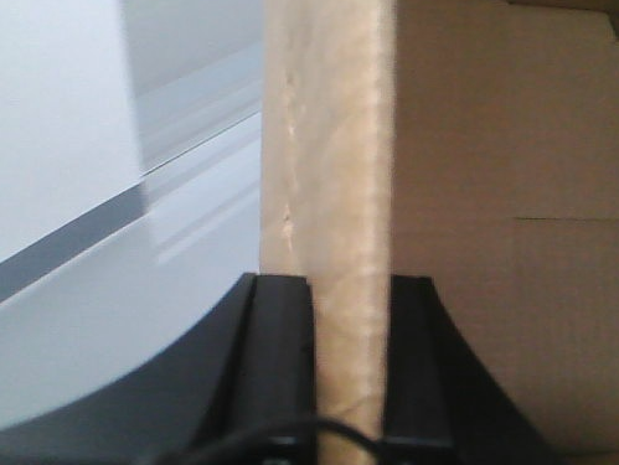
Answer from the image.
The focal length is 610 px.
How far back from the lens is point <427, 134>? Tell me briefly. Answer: The estimated depth of point <427, 134> from the camera is 333 millimeters.
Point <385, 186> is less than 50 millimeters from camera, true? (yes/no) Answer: no
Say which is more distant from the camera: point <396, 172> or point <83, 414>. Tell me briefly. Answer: Between point <396, 172> and point <83, 414>, the more distant from the lens is point <396, 172>.
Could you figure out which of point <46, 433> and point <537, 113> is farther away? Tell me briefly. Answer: Between point <46, 433> and point <537, 113>, the one lying at greater depth is point <537, 113>.
